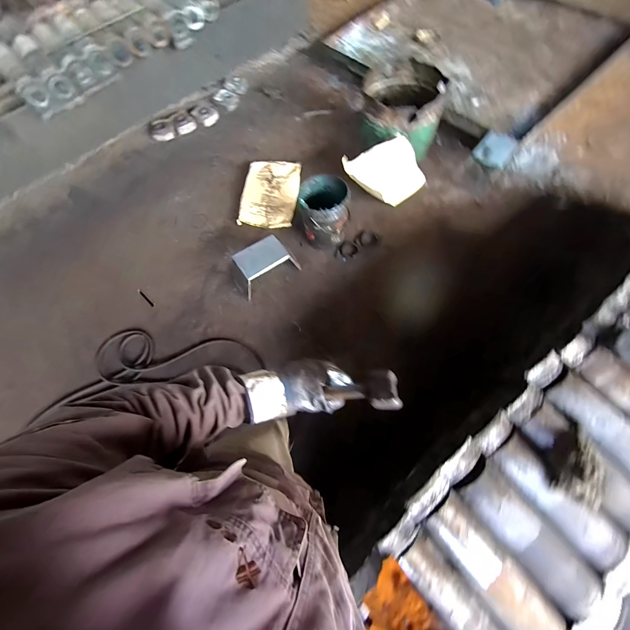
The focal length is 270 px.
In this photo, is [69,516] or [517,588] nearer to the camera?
[69,516]

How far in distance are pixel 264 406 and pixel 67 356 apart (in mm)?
1813

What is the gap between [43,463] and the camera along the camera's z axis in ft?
0.60

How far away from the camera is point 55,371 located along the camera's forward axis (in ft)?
5.21

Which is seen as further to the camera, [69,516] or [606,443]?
[606,443]

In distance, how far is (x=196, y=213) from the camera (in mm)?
1912

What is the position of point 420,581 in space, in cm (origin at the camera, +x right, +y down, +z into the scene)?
(31.4, 79.5, 80.1)

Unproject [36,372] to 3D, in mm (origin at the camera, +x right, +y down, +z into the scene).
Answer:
(-1617, 334, 1559)

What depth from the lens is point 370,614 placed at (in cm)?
76.4

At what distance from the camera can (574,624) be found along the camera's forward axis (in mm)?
777

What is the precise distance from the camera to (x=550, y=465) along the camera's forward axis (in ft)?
3.01

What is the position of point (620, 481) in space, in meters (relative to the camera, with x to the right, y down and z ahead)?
(1.084, 0.592, 0.952)

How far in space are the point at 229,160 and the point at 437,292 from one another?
6.016 ft

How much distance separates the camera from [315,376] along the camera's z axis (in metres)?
0.50

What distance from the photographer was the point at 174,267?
1779mm

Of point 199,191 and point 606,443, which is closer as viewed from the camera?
point 606,443

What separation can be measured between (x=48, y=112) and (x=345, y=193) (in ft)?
6.43

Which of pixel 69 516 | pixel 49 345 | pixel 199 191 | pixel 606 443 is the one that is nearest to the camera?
pixel 69 516

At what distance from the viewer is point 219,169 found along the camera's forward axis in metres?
2.06

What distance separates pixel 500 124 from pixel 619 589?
268.5 centimetres

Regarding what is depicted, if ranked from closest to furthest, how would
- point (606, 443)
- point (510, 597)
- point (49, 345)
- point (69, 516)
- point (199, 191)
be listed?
point (69, 516) → point (510, 597) → point (606, 443) → point (49, 345) → point (199, 191)

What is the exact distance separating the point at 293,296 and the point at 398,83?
1.77 metres

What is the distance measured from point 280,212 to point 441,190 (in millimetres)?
1206
